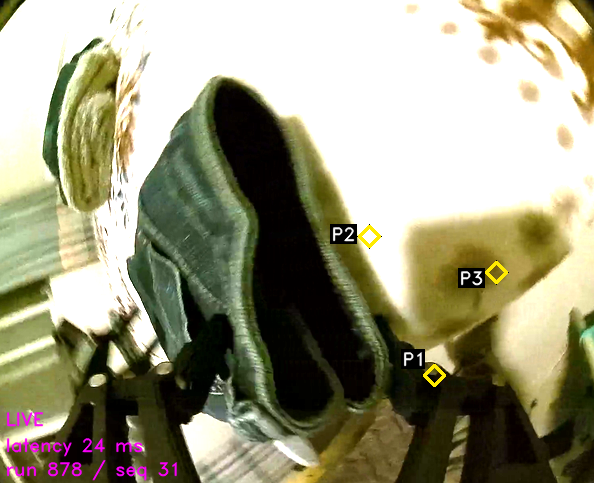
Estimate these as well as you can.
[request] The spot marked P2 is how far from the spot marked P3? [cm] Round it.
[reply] Roughly 5 cm in a straight line.
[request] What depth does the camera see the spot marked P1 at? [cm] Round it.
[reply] Close to 6 cm.
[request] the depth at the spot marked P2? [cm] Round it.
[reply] Roughly 8 cm from the viewpoint.
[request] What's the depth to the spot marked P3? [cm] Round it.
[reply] I'd estimate 6 cm.
